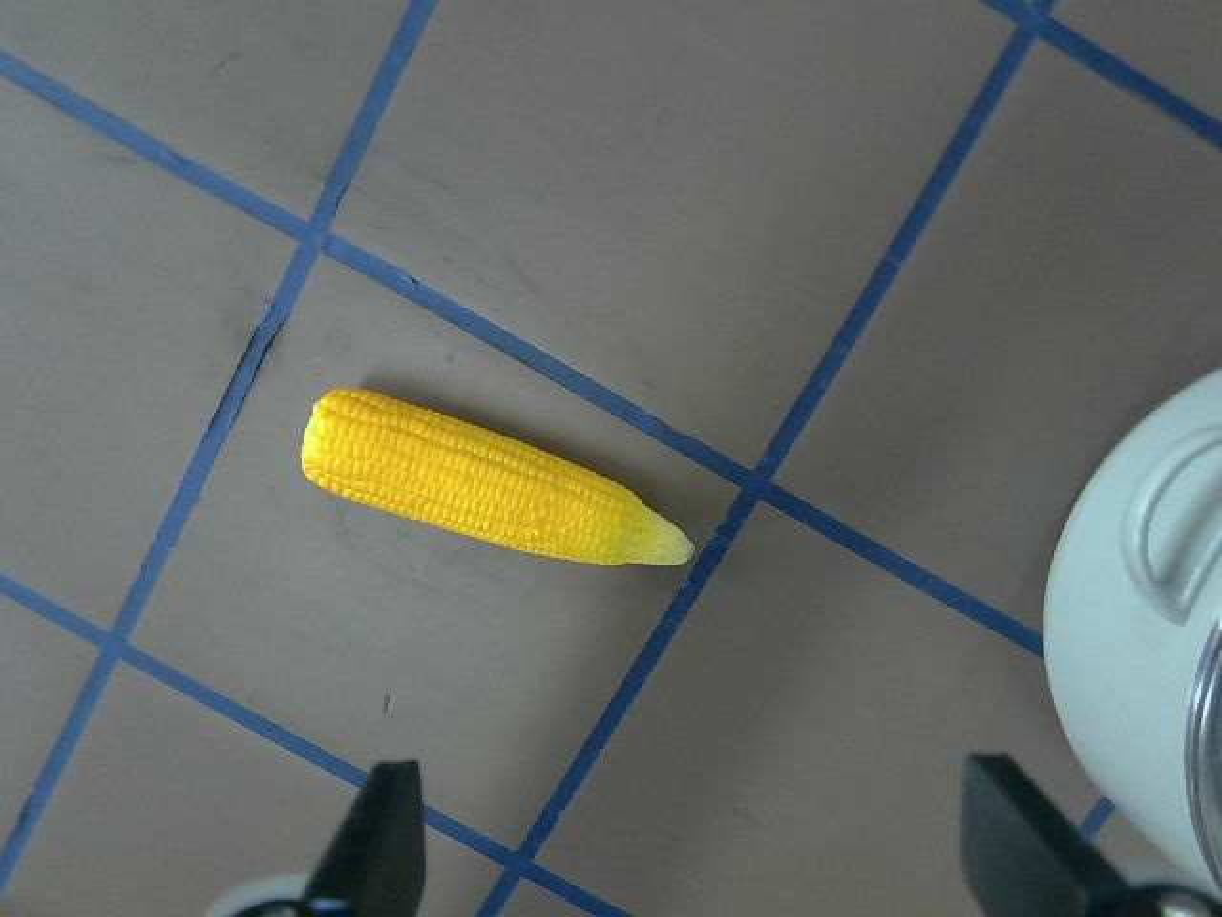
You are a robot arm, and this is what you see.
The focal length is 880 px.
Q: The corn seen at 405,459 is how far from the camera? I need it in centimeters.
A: 38.6 centimeters
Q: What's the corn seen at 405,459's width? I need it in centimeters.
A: 4.7 centimeters
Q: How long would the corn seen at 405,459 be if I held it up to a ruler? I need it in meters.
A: 0.182 meters
